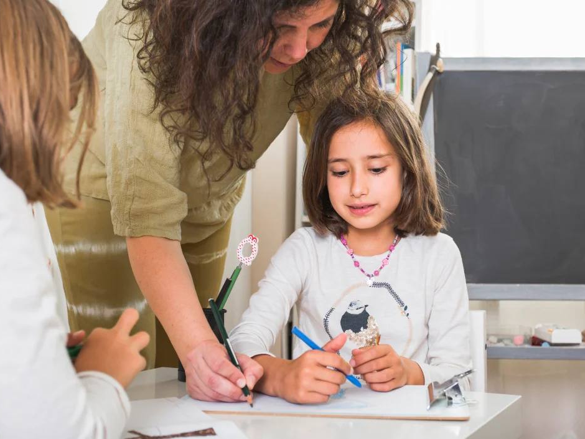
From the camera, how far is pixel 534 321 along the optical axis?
196 cm

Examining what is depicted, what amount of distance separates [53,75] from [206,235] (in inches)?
31.2

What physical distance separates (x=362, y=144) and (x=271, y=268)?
280mm

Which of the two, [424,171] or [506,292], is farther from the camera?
[506,292]

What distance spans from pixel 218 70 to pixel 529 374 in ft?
5.29

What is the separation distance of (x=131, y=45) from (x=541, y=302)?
5.23ft

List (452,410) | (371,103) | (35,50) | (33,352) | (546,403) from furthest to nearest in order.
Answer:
(546,403), (371,103), (452,410), (35,50), (33,352)

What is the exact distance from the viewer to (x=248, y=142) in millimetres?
898

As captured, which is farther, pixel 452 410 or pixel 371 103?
pixel 371 103

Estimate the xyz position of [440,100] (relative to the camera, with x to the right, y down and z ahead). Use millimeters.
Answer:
(436, -349, 1784)

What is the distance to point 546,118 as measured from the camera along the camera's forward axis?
5.63ft

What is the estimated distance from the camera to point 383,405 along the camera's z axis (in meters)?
0.67

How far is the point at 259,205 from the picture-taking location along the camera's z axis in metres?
2.19

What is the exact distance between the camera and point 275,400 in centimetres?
72

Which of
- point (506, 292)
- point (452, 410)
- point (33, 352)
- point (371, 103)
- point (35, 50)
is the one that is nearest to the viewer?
point (33, 352)

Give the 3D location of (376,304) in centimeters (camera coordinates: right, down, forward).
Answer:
(15, 15, 108)

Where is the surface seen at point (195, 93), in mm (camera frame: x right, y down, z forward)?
(-128, -167, 811)

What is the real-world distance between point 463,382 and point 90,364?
602mm

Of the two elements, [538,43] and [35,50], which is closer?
[35,50]

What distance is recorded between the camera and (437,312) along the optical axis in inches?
41.8

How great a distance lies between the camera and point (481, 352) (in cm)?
106

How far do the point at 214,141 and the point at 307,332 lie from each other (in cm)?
43

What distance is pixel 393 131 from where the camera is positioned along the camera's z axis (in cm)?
109
